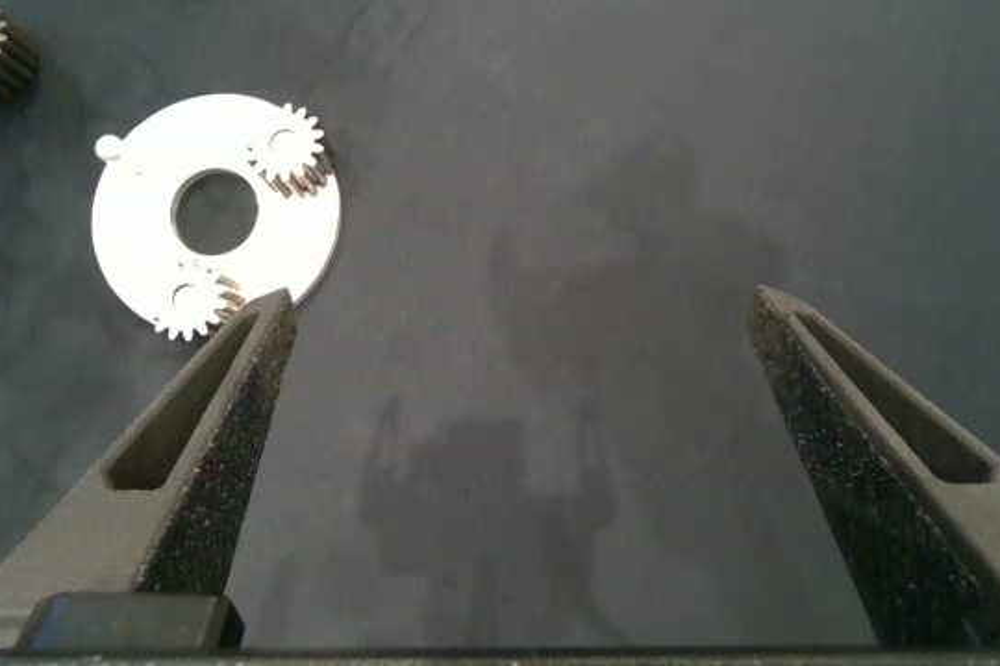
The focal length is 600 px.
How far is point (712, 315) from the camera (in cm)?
32.3
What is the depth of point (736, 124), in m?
0.336
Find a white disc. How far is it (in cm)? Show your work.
Pixel: (191, 141)
Opposite edges: (92, 222), (336, 185)
Size in pixels = √((336 - 92)² + (222 - 185)²) = 247 px
Actual size ≈ 13.9 cm
Distance from the camera = focal length × actual size / size in pixels = 600 × 13.9 / 247 = 33.8 cm
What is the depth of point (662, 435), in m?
0.317
